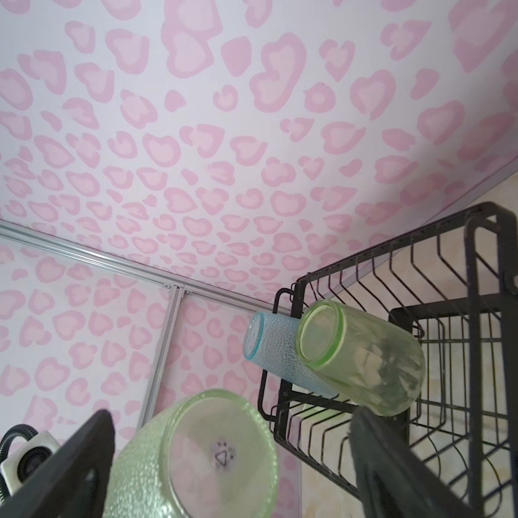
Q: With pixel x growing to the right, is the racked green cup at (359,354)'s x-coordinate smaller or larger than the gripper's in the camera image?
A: larger
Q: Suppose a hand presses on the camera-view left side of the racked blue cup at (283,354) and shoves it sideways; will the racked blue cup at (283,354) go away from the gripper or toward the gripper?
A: away from the gripper
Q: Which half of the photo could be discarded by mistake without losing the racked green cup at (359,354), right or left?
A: left
